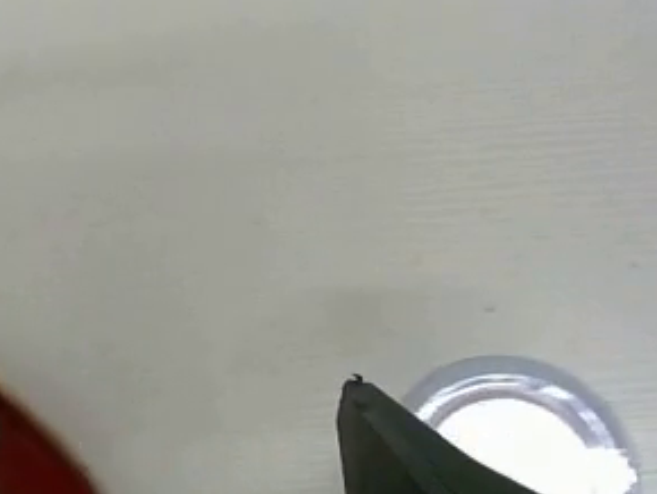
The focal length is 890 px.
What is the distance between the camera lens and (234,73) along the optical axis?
37.9cm

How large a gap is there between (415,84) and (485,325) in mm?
104

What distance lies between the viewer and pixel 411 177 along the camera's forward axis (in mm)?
359

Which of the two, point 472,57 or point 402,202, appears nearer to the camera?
point 402,202

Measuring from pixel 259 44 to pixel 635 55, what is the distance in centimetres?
15.1

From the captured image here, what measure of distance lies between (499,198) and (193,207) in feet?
0.39

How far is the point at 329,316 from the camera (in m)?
0.34

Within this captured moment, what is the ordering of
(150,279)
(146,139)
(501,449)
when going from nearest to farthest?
(501,449) < (150,279) < (146,139)

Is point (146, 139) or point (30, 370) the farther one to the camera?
point (146, 139)

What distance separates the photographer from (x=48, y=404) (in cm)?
32.6

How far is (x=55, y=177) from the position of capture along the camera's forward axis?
362mm

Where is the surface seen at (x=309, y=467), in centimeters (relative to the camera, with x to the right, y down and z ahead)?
(-0.7, 7.9, 31.6)

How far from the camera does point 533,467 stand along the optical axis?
22.4 cm

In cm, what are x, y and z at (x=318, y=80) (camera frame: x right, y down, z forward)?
(-0.5, -6.9, 37.7)

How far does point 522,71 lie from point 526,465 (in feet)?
0.65

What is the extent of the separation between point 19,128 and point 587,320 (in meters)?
0.24

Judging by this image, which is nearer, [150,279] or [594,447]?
[594,447]

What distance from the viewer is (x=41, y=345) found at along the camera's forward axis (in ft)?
1.10

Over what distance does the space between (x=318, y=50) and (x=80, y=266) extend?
0.441 ft

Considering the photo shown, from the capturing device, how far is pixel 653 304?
33.8 centimetres

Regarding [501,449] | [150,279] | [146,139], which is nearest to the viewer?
[501,449]

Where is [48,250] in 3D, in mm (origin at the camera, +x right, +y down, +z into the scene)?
(-113, 1, 350)

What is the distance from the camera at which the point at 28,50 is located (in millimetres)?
387
